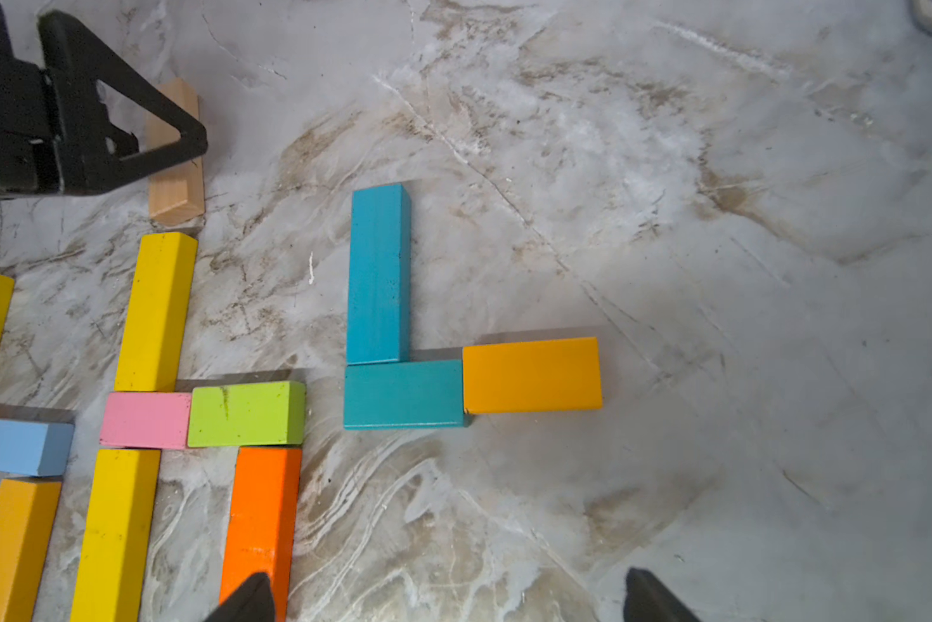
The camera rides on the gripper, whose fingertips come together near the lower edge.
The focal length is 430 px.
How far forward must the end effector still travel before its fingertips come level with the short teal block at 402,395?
109 mm
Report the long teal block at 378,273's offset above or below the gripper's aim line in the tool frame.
up 24 mm
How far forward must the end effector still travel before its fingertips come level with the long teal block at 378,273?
148 mm
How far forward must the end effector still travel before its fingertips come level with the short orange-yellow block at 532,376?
103 mm
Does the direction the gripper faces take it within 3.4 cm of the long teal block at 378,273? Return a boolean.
false
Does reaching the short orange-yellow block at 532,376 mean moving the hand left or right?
right
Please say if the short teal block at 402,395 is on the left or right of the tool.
left
